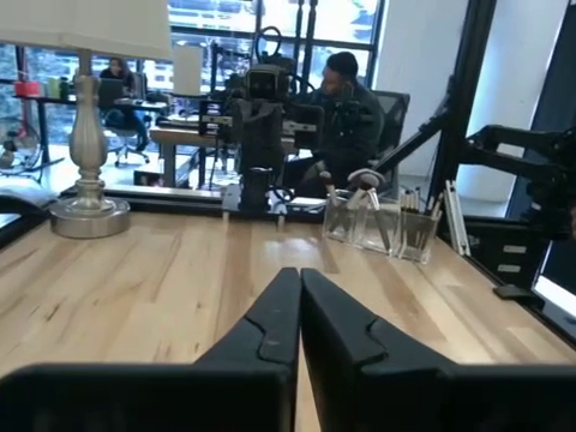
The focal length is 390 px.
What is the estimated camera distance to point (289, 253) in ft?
2.062

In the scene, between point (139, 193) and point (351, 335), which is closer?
point (351, 335)

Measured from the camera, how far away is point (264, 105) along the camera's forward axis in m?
0.572

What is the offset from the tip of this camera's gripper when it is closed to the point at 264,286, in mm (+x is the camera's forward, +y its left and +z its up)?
(407, 36, -73)

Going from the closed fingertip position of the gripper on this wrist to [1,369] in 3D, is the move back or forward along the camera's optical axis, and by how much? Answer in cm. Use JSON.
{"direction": "forward", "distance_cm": 21.2}

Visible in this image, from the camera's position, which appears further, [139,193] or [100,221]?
[139,193]

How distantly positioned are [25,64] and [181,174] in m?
2.568

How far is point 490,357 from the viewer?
0.419m

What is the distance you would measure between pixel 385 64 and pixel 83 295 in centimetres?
370.9

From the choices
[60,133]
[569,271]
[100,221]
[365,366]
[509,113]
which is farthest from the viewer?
[60,133]

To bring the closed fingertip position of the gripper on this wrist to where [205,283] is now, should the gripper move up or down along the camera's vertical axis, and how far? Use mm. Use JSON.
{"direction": "down", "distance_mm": 69}

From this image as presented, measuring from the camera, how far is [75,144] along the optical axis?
1.970 feet

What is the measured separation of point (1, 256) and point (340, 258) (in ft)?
1.630

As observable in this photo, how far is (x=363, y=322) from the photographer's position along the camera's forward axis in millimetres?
73

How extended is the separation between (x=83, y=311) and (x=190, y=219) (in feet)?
1.122

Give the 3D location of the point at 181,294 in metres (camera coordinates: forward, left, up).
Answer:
(0.474, 0.132, -0.097)

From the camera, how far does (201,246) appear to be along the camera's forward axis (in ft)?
2.031

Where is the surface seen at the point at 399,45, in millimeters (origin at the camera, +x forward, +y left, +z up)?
(3604, -1005, 1558)

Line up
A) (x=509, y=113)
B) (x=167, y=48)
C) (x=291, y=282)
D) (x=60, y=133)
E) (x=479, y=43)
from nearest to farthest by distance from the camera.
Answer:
1. (x=291, y=282)
2. (x=167, y=48)
3. (x=479, y=43)
4. (x=509, y=113)
5. (x=60, y=133)

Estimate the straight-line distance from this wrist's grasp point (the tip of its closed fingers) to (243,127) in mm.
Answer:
463

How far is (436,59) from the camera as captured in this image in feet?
11.878

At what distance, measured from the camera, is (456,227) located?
732 millimetres

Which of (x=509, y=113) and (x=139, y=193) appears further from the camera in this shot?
(x=509, y=113)

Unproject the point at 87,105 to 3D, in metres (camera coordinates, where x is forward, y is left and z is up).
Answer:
(0.591, 0.316, 0.174)

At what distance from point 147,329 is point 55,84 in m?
4.372

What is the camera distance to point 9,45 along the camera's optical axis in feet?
1.497

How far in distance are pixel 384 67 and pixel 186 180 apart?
2.207 meters
